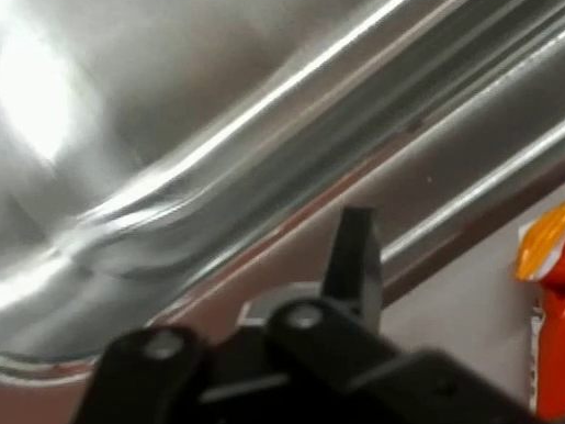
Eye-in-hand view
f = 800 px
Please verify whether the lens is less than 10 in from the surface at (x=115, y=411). yes
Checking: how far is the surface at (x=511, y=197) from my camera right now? around 8.2 in
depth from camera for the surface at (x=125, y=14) around 13.3 in
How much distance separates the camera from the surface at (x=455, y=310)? around 9.0 in
